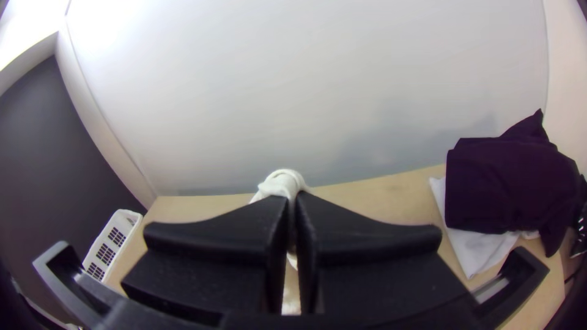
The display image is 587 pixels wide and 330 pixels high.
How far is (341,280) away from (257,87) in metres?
0.514

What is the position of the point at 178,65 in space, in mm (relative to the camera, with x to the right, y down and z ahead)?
(-337, -220, 520)

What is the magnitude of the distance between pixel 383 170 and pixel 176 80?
67.2 cm

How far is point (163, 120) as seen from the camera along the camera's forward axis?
67.1 centimetres

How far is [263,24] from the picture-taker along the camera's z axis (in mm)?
413

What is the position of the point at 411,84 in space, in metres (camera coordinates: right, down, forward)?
(0.266, -0.127, 0.410)

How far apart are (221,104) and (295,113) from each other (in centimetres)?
21.8

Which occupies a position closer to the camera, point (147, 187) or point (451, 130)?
point (451, 130)

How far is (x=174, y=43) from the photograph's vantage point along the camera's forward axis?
482mm

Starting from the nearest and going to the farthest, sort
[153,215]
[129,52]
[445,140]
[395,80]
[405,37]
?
[405,37]
[395,80]
[445,140]
[129,52]
[153,215]

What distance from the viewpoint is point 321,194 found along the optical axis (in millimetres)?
452

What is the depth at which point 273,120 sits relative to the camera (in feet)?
1.824

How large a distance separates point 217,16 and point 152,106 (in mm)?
442

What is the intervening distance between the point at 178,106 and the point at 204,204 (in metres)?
0.330

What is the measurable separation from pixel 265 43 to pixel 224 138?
0.331m

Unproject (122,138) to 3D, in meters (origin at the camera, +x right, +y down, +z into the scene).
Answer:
(-0.924, -0.009, 0.854)

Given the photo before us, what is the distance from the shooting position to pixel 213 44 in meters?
0.466

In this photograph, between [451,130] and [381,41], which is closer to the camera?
[381,41]

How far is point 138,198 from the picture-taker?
1.333 meters

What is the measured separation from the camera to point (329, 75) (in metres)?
0.451

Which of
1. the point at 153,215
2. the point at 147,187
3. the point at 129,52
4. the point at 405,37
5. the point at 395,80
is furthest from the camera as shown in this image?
the point at 147,187

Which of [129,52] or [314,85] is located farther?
[129,52]

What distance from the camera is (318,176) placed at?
63.2cm
